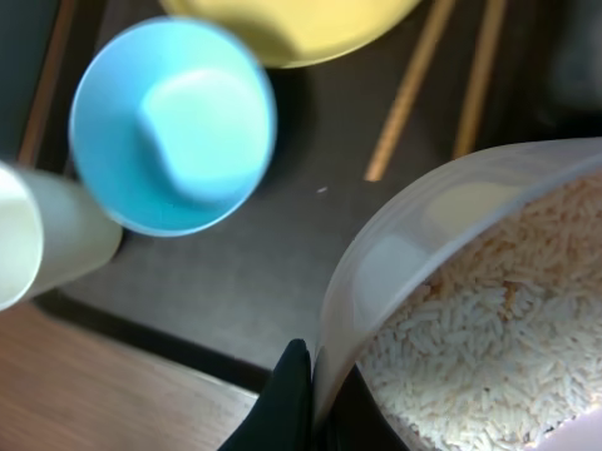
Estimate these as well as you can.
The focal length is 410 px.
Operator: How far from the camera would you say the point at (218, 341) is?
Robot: It's about 27.3 centimeters away.
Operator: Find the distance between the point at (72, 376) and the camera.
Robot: It's roughly 29.4 centimeters from the lens.
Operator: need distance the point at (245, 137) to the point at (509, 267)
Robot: Approximately 18.3 centimeters.
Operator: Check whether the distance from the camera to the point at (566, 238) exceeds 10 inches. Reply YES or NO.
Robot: NO
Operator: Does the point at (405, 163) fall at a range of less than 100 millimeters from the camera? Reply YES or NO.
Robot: NO
